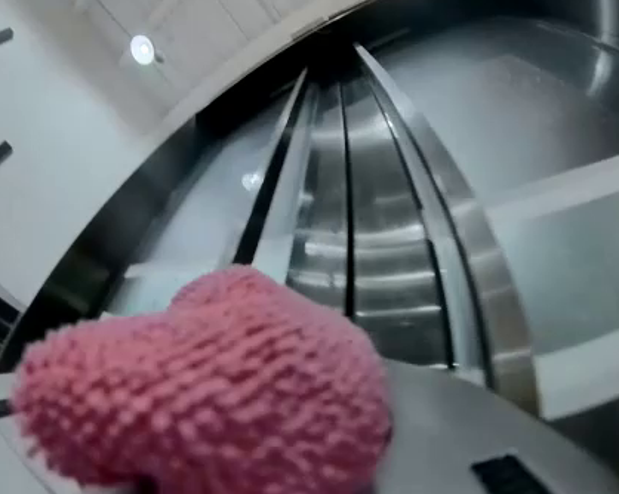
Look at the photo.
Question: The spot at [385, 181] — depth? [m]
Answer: 0.321 m.

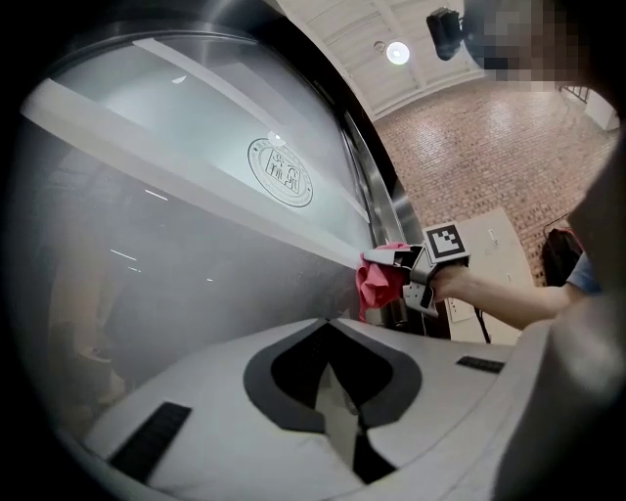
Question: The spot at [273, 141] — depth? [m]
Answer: 0.209 m.

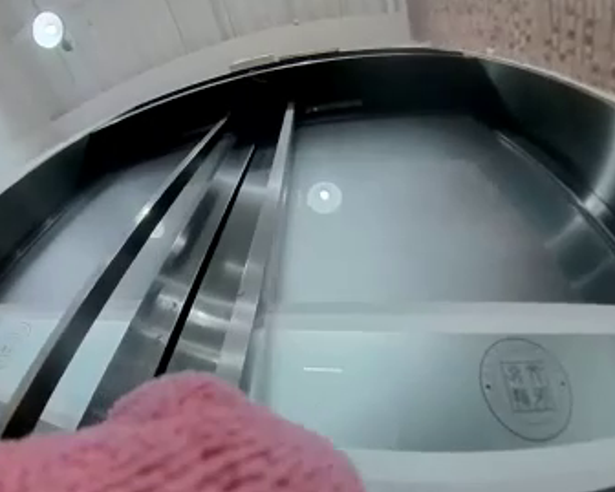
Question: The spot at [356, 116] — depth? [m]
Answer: 1.111 m.

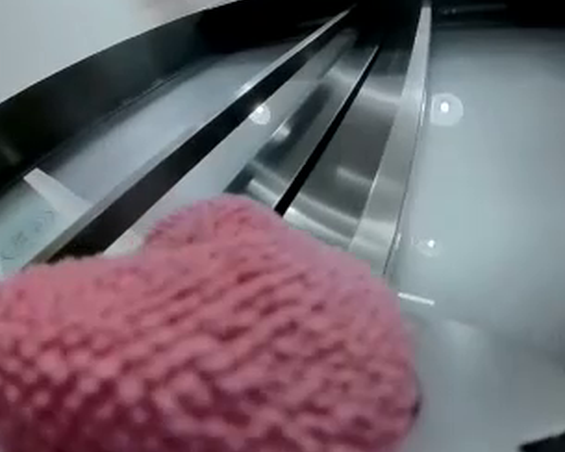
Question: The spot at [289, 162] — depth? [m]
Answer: 0.362 m.

